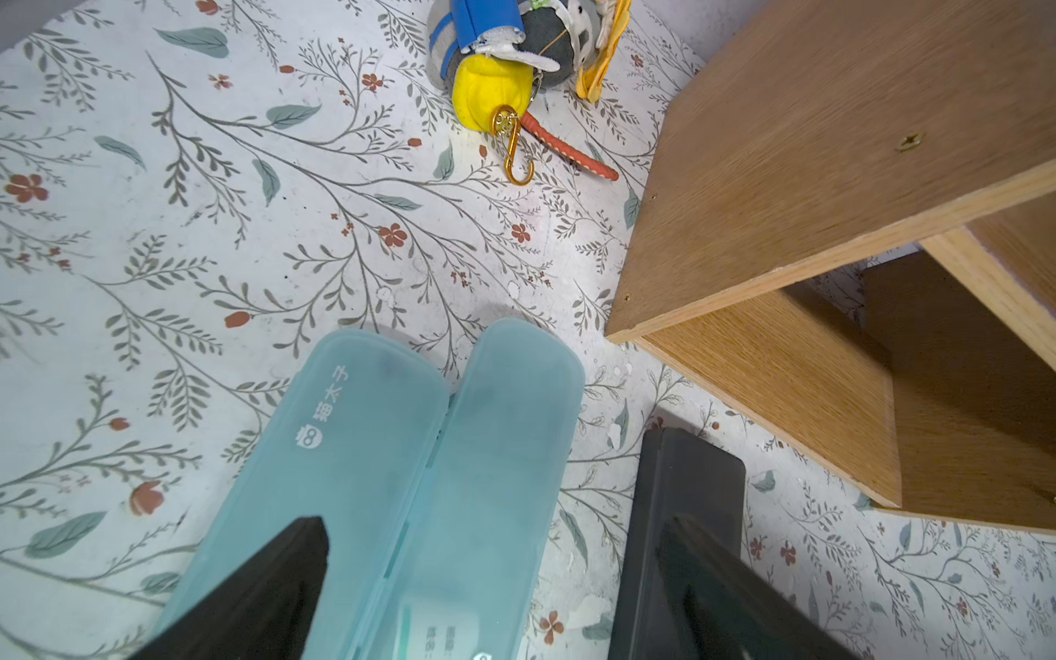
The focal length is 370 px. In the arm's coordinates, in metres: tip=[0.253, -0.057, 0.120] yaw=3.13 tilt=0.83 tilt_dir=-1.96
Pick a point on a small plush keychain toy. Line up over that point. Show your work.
Small plush keychain toy: at (489, 65)
Where the gripper would land: (427, 491)
Offset right in the picture ≈ 0.018 m
Offset up in the picture ≈ 0.230 m
Picture right, in the arm's axes = (cos(yaw), sin(yaw)) = (cos(3.13), sin(3.13)) = (-1.000, 0.012)
Picture up, in the arm's axes = (-sin(yaw), cos(yaw)) = (-0.012, -1.000)
Move = offset right · picture right + offset up · picture up = 0.018 · (-1.000, 0.012) + 0.230 · (-0.012, -1.000) = (-0.021, -0.230) m
Target = tip + move = (0.253, -0.057) + (-0.021, -0.230) = (0.232, -0.287) m
Length of the move = √((-0.021)² + (-0.230)²) = 0.231 m
Lined up already (within 0.02 m)? 0.231 ≥ 0.02, so no
